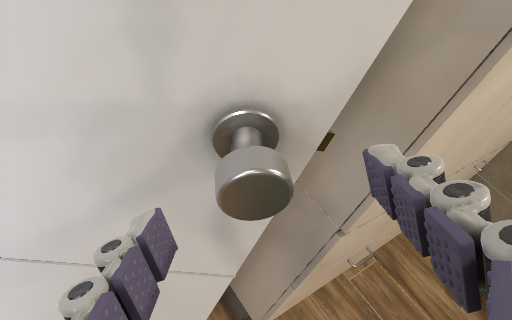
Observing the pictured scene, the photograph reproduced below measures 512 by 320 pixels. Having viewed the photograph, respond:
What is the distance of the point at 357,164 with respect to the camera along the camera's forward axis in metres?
0.760

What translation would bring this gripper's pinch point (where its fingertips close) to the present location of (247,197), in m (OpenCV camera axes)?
(-0.009, 0.001, 0.066)

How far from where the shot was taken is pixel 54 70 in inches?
8.26

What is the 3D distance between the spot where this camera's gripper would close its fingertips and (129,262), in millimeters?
56

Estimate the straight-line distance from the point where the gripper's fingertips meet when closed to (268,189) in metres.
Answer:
0.063

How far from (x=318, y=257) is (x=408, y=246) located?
3.876ft

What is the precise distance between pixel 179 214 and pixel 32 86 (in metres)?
0.152

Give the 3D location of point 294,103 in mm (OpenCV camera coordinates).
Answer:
(27, -39, 248)

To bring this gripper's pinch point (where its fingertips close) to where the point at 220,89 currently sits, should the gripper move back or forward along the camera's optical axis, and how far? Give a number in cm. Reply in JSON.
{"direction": "forward", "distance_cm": 8.5}

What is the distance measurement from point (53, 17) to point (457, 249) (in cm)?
21.1

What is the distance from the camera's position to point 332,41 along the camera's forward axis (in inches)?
8.66

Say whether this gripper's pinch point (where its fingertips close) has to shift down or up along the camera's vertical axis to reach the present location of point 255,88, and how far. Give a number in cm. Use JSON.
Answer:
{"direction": "up", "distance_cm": 6.9}

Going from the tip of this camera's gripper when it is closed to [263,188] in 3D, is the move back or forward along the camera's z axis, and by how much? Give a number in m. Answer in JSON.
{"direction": "forward", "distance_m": 0.062}

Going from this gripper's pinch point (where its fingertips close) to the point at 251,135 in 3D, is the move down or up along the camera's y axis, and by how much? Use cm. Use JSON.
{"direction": "up", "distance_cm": 3.8}

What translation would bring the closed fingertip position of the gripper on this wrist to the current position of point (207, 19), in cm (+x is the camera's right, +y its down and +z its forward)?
(-3.2, -10.1, 5.3)

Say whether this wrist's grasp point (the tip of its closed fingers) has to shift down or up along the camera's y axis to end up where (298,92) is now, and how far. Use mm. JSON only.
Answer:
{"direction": "up", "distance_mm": 68}

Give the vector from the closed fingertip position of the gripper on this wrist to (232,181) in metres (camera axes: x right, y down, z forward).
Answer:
(-0.018, -0.010, 0.055)

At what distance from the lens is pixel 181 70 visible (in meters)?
0.220

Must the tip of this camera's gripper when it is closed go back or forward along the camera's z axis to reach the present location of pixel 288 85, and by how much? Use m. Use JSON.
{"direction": "forward", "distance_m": 0.090}

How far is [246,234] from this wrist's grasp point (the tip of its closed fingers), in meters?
0.208
